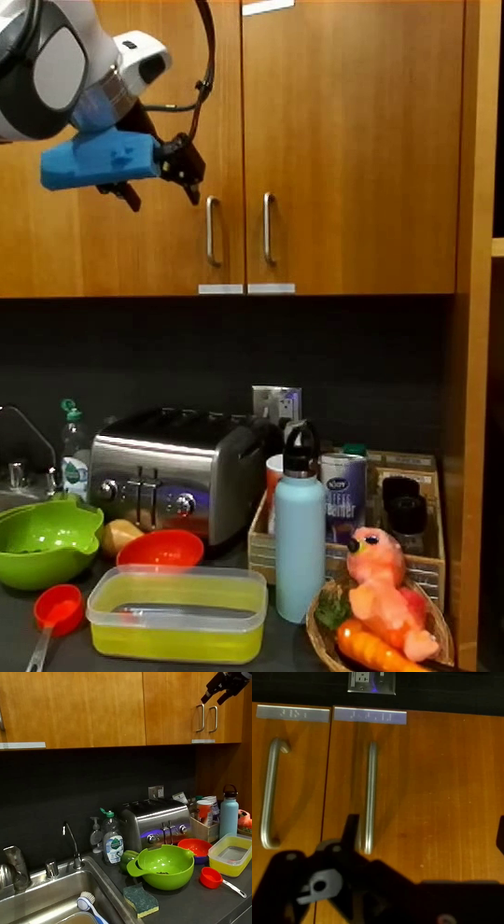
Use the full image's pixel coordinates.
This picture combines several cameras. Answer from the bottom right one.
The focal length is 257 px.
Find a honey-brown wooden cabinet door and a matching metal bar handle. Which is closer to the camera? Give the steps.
Honey-brown wooden cabinet door: at (459, 787), depth ≈ 26.0 cm
Matching metal bar handle: at (268, 794), depth ≈ 22.0 cm
Depths: 22.0 < 26.0
Closer to the camera: matching metal bar handle
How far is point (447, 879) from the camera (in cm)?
24.2
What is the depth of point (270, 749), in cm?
22.9
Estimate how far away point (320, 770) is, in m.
0.260
